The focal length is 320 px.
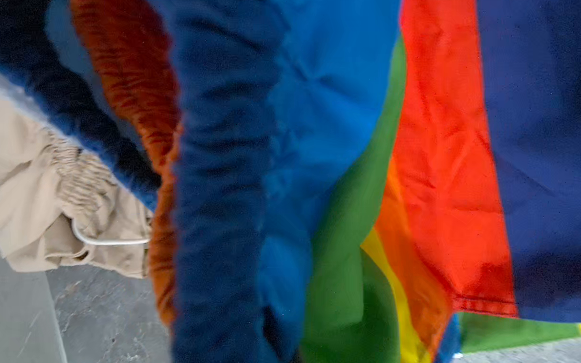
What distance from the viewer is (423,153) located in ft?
0.794

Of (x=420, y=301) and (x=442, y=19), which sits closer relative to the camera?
(x=442, y=19)

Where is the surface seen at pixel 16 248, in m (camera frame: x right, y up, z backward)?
(-0.331, -0.076, -0.361)

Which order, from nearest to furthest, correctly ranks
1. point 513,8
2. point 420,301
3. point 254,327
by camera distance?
point 254,327, point 513,8, point 420,301

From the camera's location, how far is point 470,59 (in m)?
0.219

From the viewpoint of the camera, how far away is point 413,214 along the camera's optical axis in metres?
0.253

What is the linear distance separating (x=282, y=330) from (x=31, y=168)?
13.52 inches

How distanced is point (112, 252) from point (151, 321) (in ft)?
0.341

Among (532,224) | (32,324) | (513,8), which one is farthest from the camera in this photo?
(32,324)

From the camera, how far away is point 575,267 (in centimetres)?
22.7

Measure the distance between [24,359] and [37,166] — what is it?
1.141 feet

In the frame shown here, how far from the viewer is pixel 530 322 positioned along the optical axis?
25.0 cm

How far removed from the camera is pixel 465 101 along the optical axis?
22.6cm

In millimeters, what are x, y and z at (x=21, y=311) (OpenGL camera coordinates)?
(-419, -188, -477)

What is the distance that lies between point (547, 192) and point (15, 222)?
49.3cm

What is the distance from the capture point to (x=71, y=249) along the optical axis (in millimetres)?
316

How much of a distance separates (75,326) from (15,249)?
0.449 feet

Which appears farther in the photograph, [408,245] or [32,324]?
[32,324]

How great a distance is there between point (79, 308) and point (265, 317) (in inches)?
18.62

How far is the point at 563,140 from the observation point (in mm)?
211

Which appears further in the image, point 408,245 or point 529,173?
point 408,245

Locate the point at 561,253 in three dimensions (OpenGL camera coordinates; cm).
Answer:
(16.7, -4.0, -22.9)

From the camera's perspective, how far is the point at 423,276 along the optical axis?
0.839ft
